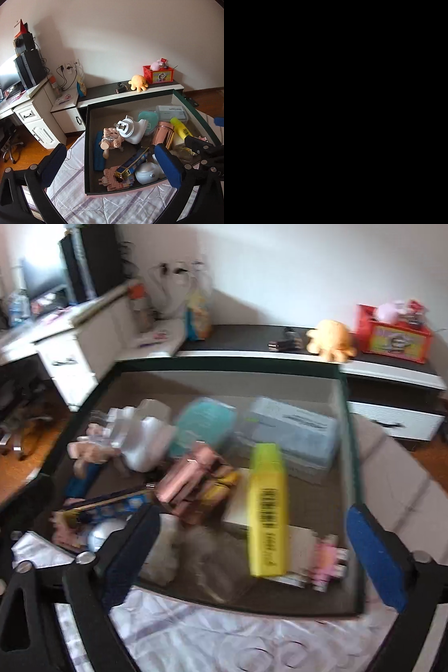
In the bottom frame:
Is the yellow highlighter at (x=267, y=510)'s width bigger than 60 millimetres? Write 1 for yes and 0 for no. 0
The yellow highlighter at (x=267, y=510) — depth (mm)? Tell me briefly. Roughly 161 millimetres from the viewpoint.
